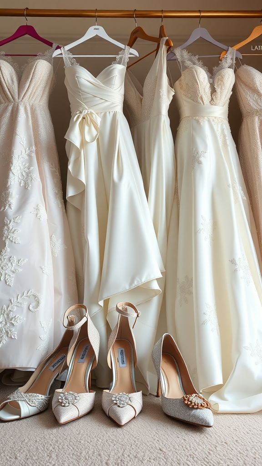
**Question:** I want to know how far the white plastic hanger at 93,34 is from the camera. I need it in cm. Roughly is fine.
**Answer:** 251 centimetres

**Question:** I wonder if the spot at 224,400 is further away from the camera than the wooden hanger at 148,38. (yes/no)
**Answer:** no

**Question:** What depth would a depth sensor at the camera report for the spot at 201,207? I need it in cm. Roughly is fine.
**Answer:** 232 centimetres

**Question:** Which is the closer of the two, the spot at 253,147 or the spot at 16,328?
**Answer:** the spot at 16,328

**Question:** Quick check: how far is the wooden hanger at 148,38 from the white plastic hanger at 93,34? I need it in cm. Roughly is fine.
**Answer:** 29 centimetres

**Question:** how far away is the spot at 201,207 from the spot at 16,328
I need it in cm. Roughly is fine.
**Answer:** 99 centimetres

